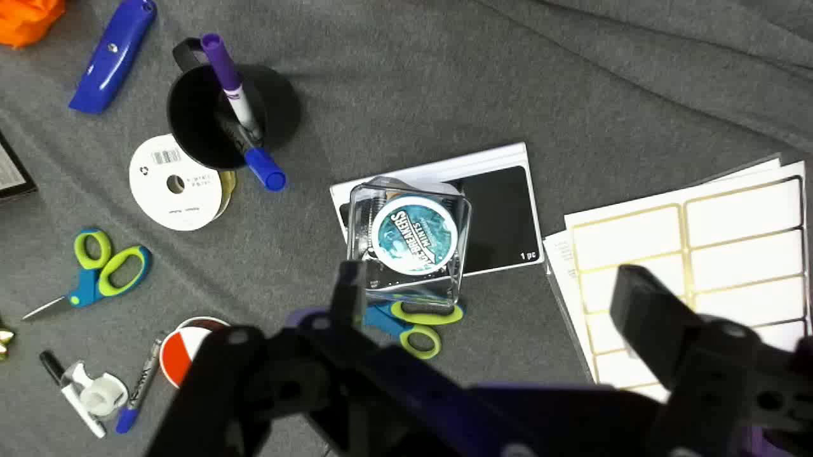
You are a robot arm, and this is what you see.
Question: What does the round mint tin measure across? [centimeters] No need to be exact. Answer in JSON.
Answer: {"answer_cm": 8}

